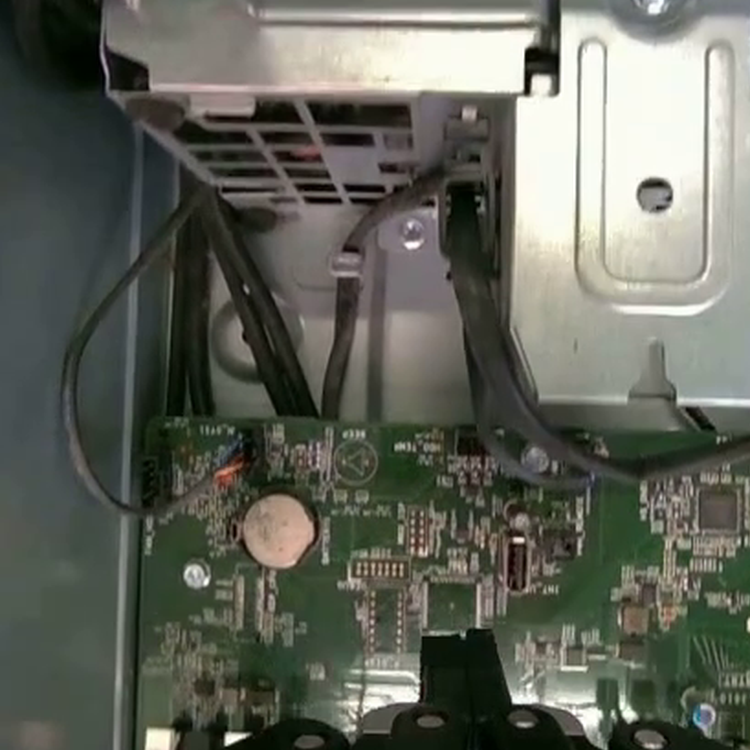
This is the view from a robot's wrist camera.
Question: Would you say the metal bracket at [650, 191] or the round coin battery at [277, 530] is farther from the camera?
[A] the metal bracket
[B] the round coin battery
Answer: [B]

